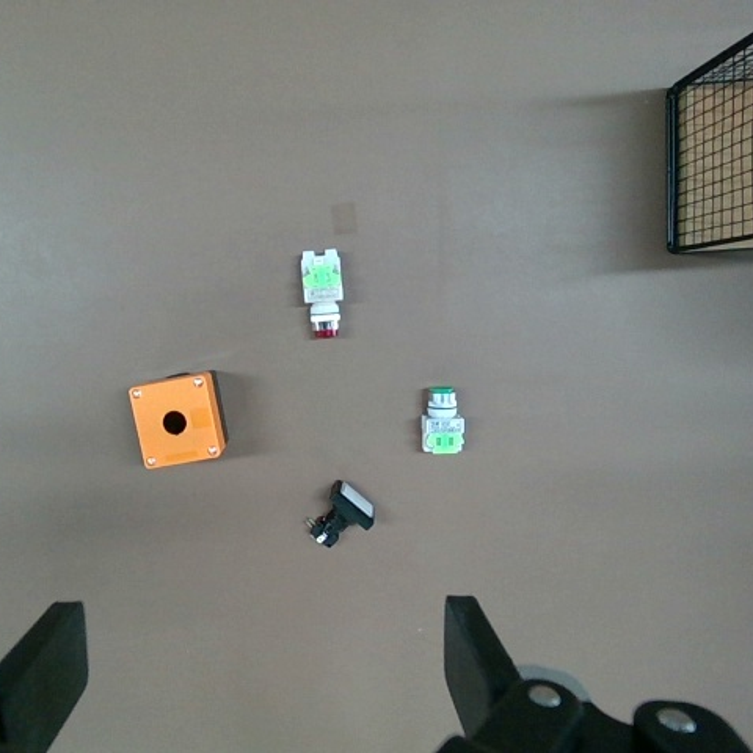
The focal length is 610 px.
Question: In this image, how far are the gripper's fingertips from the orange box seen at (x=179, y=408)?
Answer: Approximately 40.9 centimeters.

